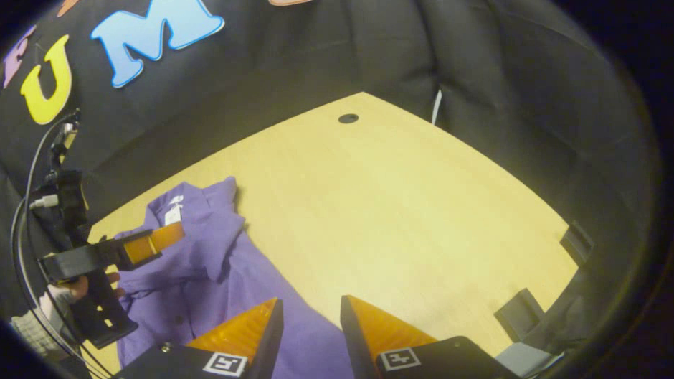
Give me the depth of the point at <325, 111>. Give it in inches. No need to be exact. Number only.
26
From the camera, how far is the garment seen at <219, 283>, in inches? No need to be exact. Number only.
11
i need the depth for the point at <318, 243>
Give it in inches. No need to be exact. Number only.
13
